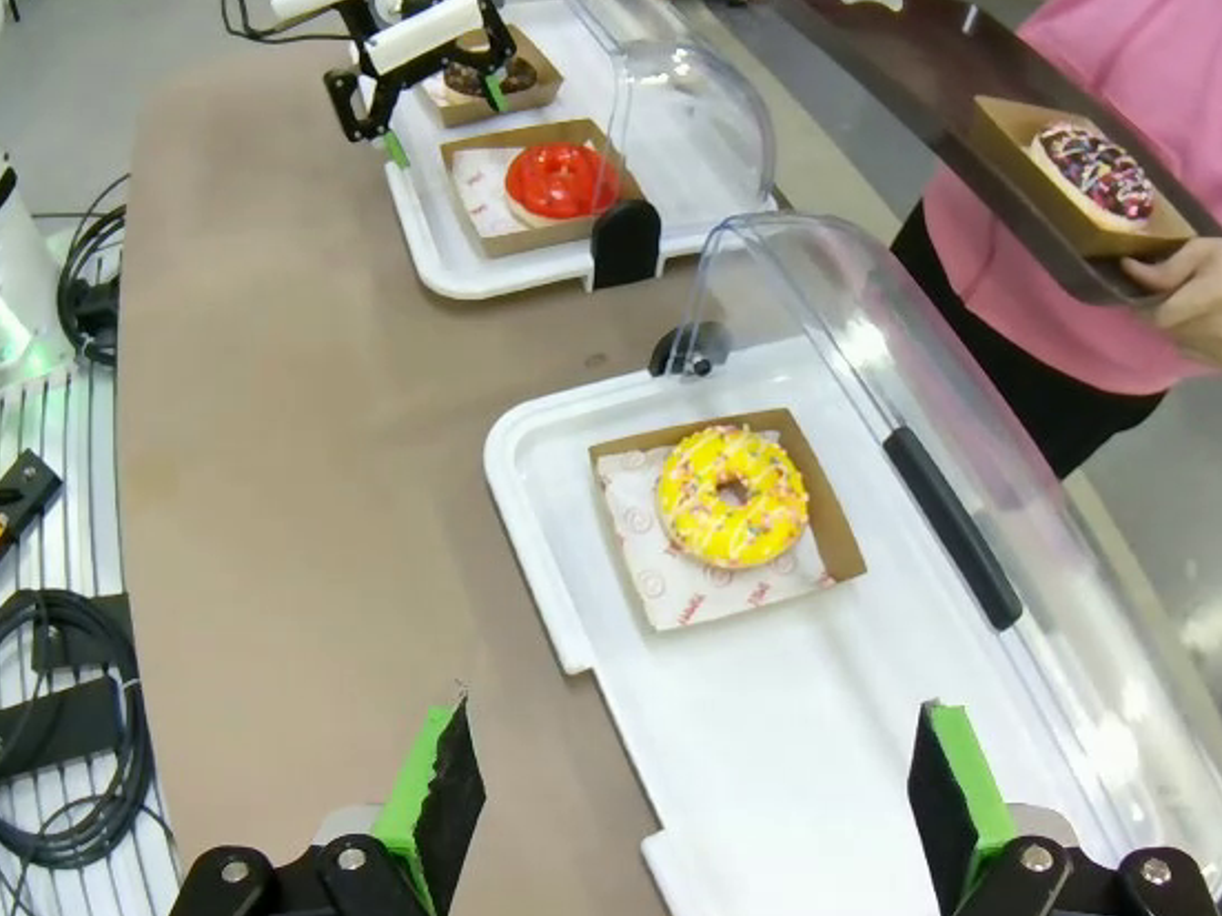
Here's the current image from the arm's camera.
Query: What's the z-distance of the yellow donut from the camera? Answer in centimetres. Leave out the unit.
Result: 48.3
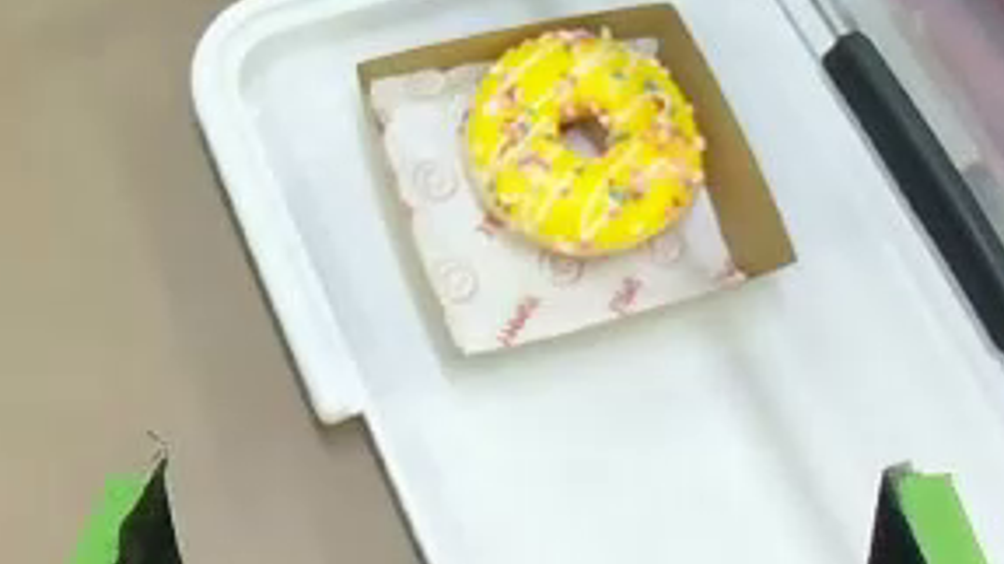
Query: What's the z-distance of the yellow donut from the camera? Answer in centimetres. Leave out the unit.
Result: 50.0
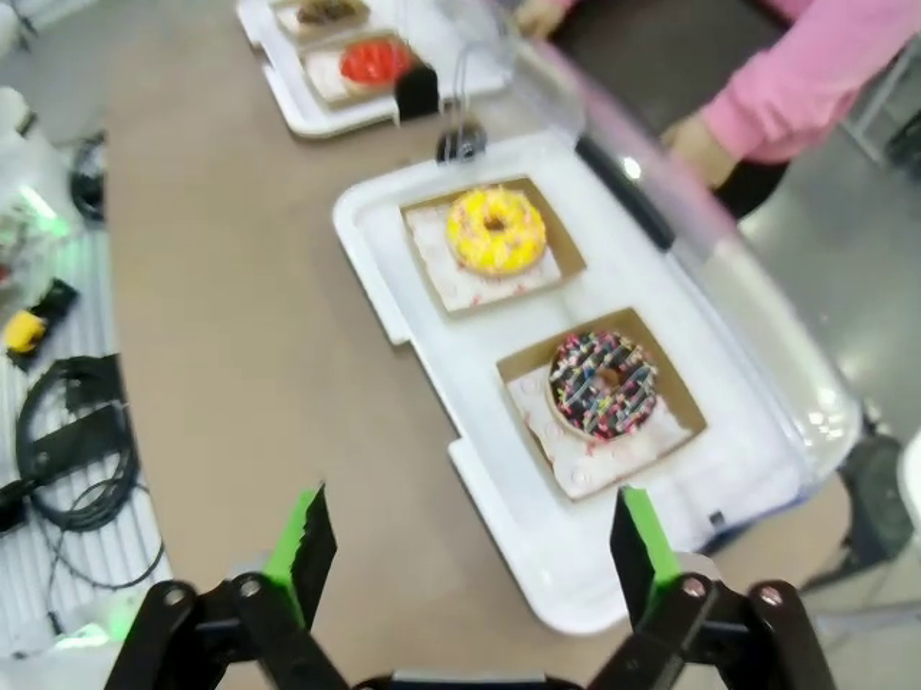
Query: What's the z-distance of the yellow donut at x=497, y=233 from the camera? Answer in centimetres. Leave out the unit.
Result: 47.8
